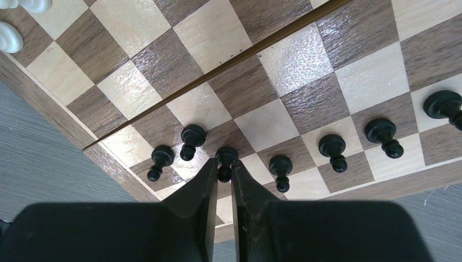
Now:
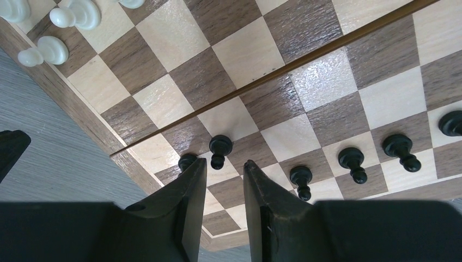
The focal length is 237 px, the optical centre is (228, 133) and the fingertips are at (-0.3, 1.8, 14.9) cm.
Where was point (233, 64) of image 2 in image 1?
[197, 46]
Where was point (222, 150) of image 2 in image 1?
[194, 140]
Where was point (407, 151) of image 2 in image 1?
[390, 136]
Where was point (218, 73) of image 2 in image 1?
[183, 57]
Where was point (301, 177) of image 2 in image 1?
[280, 167]
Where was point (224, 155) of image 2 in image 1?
[196, 146]
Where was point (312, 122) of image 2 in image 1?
[288, 108]
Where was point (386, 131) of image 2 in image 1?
[368, 116]
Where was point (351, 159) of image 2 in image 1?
[331, 147]
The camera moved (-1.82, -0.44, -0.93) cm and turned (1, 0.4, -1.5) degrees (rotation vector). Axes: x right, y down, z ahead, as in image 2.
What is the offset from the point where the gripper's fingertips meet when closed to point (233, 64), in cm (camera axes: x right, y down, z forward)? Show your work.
In image 1: (197, 46)
Lens distortion: small
Without the rotation = (197, 46) rotated by (-1, -0.4, 1.5) degrees = (198, 50)
Disparity in x = 198 - 233 = -35 px
Pixels from centre = 198 - 228 = -30 px
Depth = (focal length · move right - pixels from centre · move ahead) / disparity = (237 · (-1.82) - (-30) · (-0.93)) / (-35) = (-431.34 - 27.9) / (-35) = -459.24 / (-35) = 13.1 cm
Right of the camera = (x - centre x) · depth / focal length = (233 - 228) · 13.1 / 237 = 0.3 cm
Down from the camera = (y - centre y) · depth / focal length = (64 - 133) · 13.1 / 237 = -3.8 cm
Offset = (right, down, depth) - fingertips = (0.3, -3.8, 13.1) - (-0.3, 1.8, 14.9) = (0.6, -5.6, -1.8) cm
Between the fingers? no
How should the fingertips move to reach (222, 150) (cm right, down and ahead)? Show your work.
In image 1: (194, 140)
Lens distortion: small
Without the rotation = (194, 140) rotated by (-1, -0.4, 1.5) degrees = (192, 143)
Disparity in x = 192 - 222 = -30 px
Pixels from centre = 192 - 228 = -36 px
Depth = (focal length · move right - pixels from centre · move ahead) / disparity = (237 · (-1.82) - (-36) · (-0.93)) / (-30) = (-431.34 - 33.48) / (-30) = -464.82 / (-30) = 15.5 cm
Right of the camera = (x - centre x) · depth / focal length = (222 - 228) · 15.5 / 237 = -0.4 cm
Down from the camera = (y - centre y) · depth / focal length = (150 - 133) · 15.5 / 237 = 1.1 cm
Offset = (right, down, depth) - fingertips = (-0.4, 1.1, 15.5) - (-0.3, 1.8, 14.9) = (-0.1, -0.7, 0.6) cm
Between the fingers? maybe
